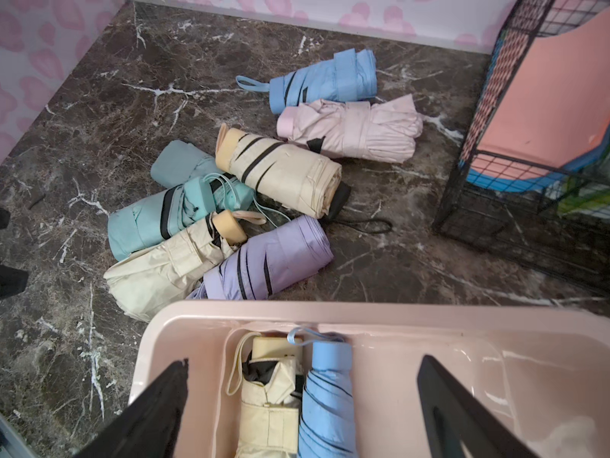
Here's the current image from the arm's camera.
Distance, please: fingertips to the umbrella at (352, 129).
28.6 cm
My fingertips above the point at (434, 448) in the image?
yes
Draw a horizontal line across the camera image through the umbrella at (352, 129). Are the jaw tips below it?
yes
